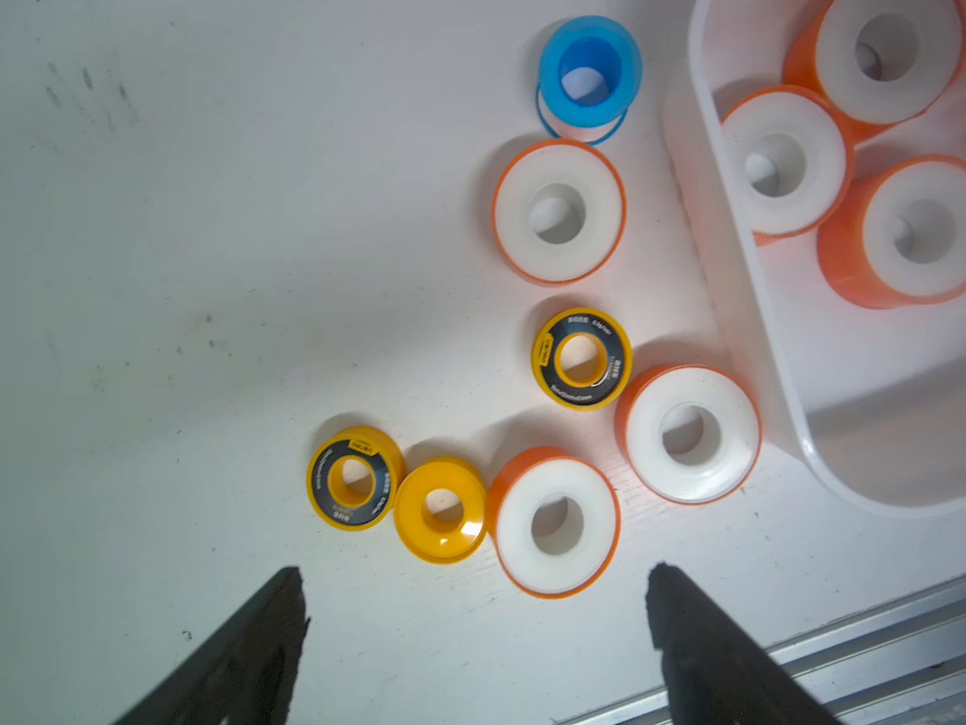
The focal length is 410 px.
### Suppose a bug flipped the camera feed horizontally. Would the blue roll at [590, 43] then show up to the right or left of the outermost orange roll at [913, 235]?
right

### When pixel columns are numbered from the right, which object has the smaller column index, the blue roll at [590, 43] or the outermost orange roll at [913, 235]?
the outermost orange roll

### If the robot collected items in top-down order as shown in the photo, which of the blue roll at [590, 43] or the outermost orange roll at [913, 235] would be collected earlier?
the blue roll

